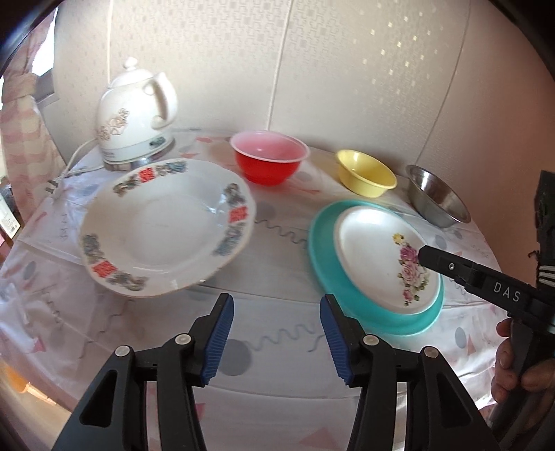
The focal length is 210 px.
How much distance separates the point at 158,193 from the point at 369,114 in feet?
1.389

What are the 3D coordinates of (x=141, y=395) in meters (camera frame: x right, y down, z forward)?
(-0.050, 0.058, 0.050)

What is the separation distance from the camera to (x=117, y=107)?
20.5 cm

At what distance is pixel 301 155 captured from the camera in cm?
28.8

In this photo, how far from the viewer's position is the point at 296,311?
0.180 m

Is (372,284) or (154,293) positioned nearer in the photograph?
(154,293)

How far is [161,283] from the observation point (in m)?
0.147

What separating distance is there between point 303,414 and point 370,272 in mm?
162

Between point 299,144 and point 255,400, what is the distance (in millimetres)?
321

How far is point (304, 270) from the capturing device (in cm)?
21.2

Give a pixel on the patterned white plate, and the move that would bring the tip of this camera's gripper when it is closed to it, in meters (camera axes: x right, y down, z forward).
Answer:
(167, 225), offset (-0.123, -0.049, 0.088)

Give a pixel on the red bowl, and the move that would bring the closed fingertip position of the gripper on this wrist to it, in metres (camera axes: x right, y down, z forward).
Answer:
[269,161], offset (-0.008, -0.128, 0.116)

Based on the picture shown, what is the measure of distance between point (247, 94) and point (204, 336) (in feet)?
1.389

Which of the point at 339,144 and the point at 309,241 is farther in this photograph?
the point at 339,144

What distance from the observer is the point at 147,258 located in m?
0.187

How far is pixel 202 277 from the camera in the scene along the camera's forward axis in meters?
0.153

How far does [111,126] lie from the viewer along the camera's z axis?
0.719 ft

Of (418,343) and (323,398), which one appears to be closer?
(323,398)

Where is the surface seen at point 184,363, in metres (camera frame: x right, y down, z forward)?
(-0.033, 0.045, 0.062)

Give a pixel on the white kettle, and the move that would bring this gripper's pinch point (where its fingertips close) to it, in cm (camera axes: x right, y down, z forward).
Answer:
(135, 114), offset (-21.2, -22.2, 9.9)
